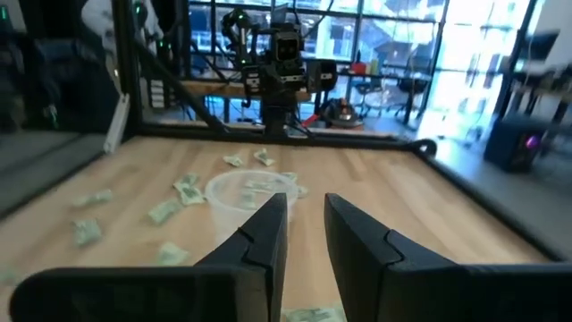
Q1. What depth does the camera see the cup at (238, 193) at? Round it. Tell me briefly.
A1. The z-distance from the camera to the cup at (238, 193) is 0.4 m.

Q2. What depth does the camera see the surface at (229, 183) at? Round it. Tell me briefly.
A2. The z-distance from the camera to the surface at (229, 183) is 0.4 m.

Q3. What depth does the camera see the surface at (472, 162) at? Round it. Tell me briefly.
A3. The z-distance from the camera to the surface at (472, 162) is 3.2 m.

Q4. What depth does the camera see the surface at (516, 108) at? Round it. Tell me briefly.
A4. The z-distance from the camera to the surface at (516, 108) is 3.5 m.

Q5. What depth does the camera see the surface at (278, 206) at? Round it. Tell me briefly.
A5. The z-distance from the camera to the surface at (278, 206) is 0.1 m.

Q6. What depth does the camera see the surface at (524, 147) at? Round it. Tell me briefly.
A6. The z-distance from the camera to the surface at (524, 147) is 2.9 m.

